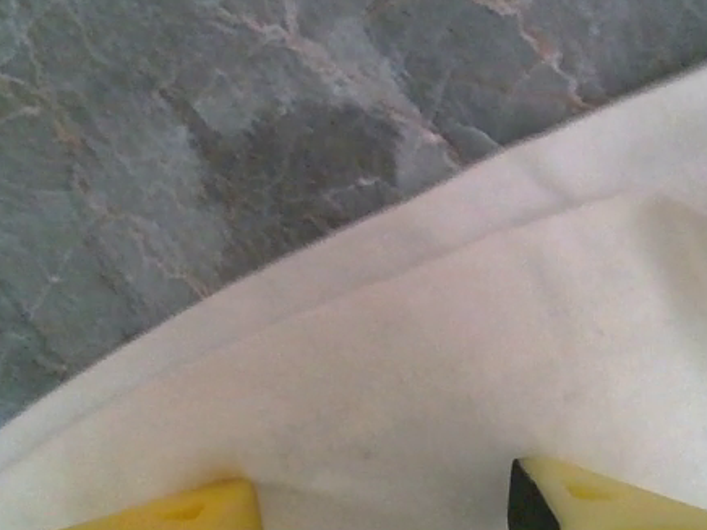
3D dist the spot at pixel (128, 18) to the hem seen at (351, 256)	4.4 centimeters
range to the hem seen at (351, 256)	9.2 centimeters
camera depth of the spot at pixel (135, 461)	9.4 centimeters
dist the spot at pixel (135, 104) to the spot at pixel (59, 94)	1.0 centimeters
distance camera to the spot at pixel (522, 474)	8.6 centimeters
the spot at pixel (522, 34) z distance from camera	9.0 centimeters
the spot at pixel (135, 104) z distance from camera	8.7 centimeters
